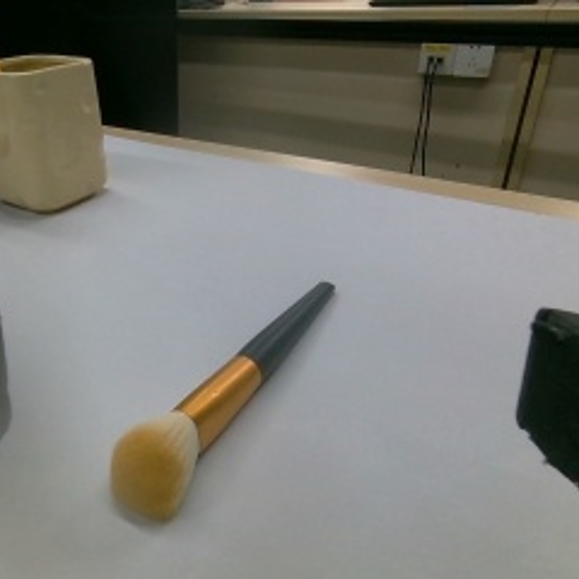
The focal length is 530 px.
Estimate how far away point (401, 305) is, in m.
0.288
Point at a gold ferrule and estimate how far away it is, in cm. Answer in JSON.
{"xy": [220, 396], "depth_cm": 20.9}
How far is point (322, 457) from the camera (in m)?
0.201
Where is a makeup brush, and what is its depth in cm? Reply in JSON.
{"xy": [160, 449], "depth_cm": 17.7}
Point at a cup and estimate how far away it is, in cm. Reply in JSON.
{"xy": [32, 102], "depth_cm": 37.6}
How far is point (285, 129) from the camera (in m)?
1.611
